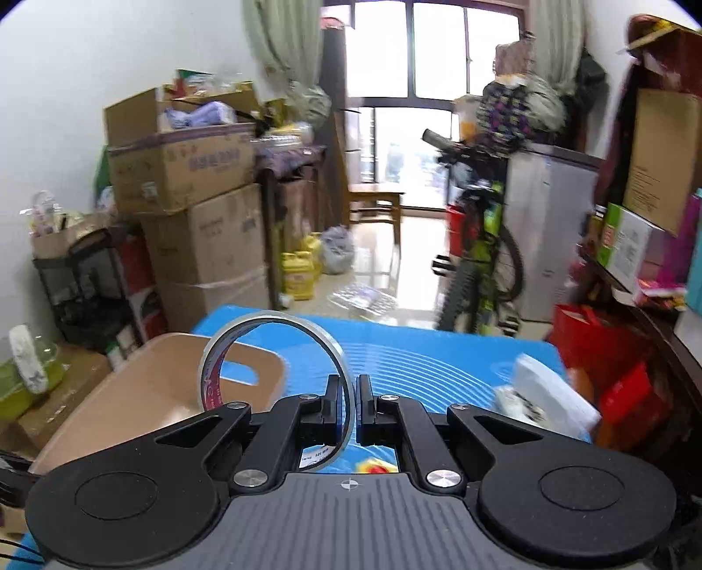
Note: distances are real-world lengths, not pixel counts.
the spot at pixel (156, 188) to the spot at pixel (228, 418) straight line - 0.904 metres
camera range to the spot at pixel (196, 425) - 0.077 metres
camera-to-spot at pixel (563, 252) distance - 1.197 metres
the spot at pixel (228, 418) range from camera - 0.080 metres
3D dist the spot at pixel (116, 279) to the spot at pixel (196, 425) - 1.157 metres
